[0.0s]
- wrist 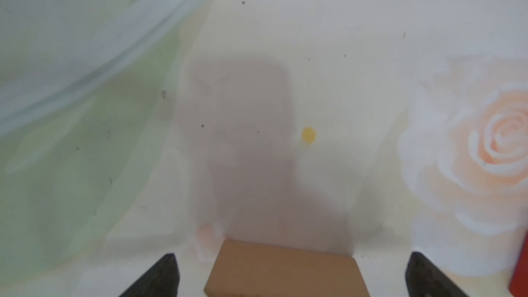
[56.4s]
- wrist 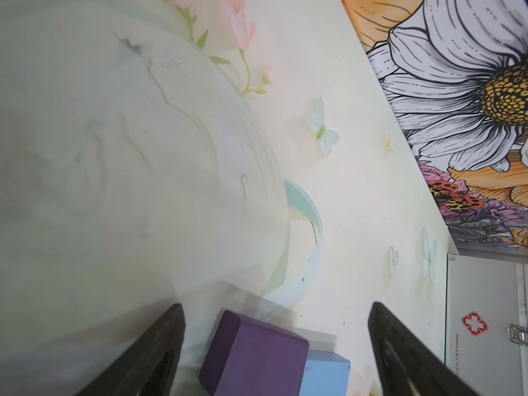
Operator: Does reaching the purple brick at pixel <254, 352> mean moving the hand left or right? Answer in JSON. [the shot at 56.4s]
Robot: {"value": "left"}
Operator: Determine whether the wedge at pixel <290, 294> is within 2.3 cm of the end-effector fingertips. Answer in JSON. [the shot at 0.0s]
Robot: {"value": true}
